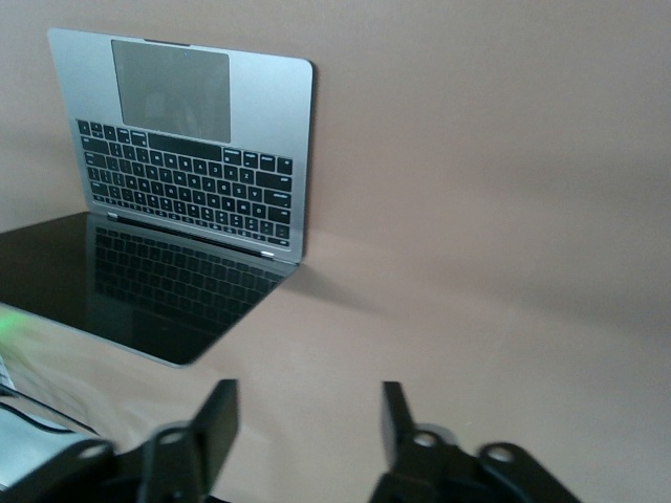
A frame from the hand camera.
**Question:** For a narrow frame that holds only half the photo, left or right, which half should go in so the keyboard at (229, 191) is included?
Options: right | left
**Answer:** left

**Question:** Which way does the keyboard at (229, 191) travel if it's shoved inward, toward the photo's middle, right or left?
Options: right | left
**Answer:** right

